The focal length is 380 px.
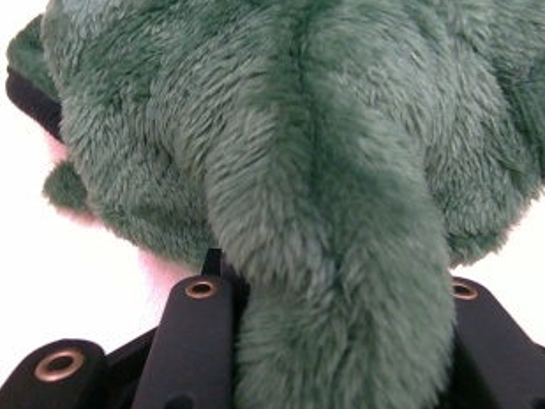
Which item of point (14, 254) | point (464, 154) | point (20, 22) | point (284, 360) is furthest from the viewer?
point (20, 22)

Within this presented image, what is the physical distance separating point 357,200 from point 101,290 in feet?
0.32

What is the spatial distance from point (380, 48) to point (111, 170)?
0.07m

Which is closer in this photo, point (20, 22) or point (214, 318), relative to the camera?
point (214, 318)

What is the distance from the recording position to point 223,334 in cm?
6.6

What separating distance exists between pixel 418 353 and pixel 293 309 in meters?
0.02

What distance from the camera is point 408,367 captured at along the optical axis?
60 mm

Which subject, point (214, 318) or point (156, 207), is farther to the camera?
point (156, 207)

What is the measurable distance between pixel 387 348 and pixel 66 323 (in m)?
0.10

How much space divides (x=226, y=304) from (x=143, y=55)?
0.189ft

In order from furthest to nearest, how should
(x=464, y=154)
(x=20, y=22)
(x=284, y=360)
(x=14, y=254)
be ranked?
1. (x=20, y=22)
2. (x=14, y=254)
3. (x=464, y=154)
4. (x=284, y=360)

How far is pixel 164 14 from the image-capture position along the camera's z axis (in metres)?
0.08

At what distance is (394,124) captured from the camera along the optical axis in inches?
3.03

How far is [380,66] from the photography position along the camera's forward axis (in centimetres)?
7.8

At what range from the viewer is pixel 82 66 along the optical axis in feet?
0.29

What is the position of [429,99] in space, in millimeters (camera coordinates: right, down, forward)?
(34, -22, 82)

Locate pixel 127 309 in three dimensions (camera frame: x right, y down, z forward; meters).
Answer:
(-0.046, 0.034, 0.122)

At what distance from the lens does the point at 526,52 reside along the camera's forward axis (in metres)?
0.09

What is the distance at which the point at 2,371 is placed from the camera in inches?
4.53

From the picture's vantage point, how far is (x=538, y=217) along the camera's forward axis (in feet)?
0.48

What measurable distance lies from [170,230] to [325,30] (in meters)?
0.06

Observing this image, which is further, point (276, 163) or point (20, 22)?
point (20, 22)

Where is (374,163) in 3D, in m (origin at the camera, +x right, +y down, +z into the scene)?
(0.019, -0.008, 0.070)
